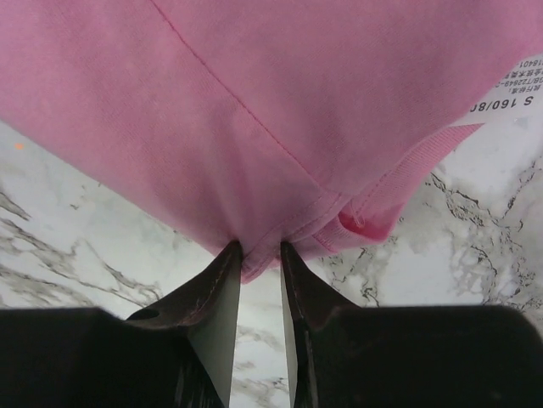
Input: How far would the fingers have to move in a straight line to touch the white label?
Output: about 0.108 metres
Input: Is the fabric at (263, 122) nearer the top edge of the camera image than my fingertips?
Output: yes
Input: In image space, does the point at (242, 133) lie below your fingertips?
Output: no
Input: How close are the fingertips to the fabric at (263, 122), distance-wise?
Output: about 0.063 metres
